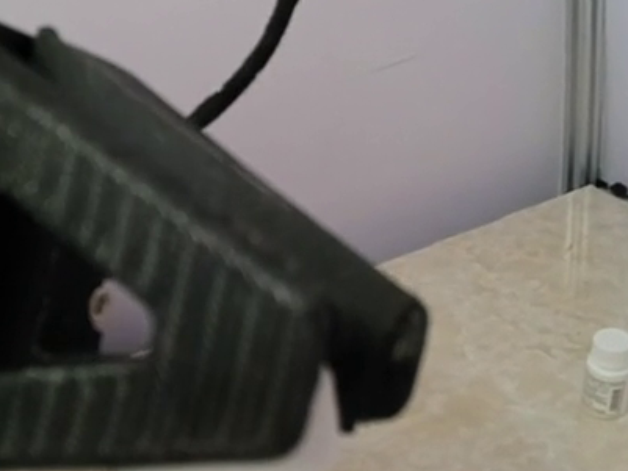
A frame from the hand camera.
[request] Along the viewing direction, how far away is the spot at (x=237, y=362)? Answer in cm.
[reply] 6.7 cm
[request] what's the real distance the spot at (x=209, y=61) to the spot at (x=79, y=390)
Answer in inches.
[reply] 24.5 in
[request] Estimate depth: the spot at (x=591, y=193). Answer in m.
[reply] 0.870 m
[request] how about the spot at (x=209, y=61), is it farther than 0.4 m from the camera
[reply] yes
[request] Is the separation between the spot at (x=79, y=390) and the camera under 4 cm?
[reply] no
